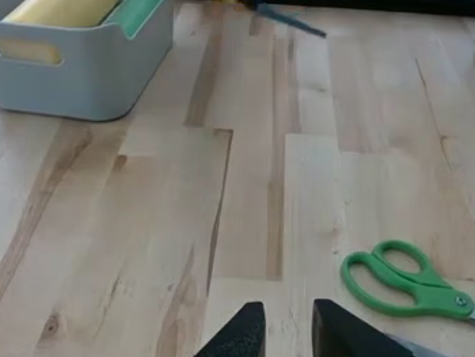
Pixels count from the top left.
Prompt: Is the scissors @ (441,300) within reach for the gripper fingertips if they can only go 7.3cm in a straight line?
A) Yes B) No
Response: B

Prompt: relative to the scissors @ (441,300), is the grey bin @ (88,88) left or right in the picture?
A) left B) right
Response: A

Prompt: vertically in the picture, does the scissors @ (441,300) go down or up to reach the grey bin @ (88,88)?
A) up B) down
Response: A

